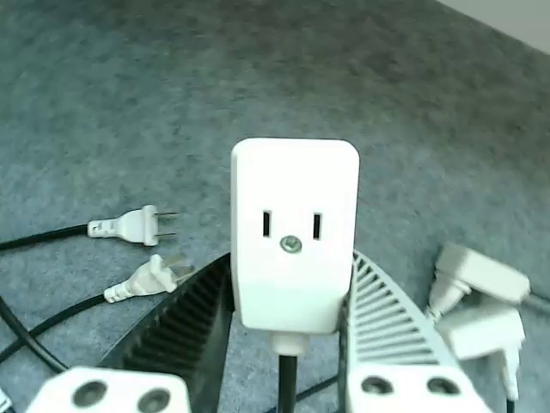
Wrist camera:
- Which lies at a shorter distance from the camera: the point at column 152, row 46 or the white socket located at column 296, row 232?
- The white socket located at column 296, row 232
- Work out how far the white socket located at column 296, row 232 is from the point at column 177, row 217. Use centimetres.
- Around 15.2 cm
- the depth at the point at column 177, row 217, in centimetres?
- Around 24.1 cm
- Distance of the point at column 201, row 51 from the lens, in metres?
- Around 0.251 m
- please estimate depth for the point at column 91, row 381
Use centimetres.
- Around 7.3 cm
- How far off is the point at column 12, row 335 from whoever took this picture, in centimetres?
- Around 22.5 cm
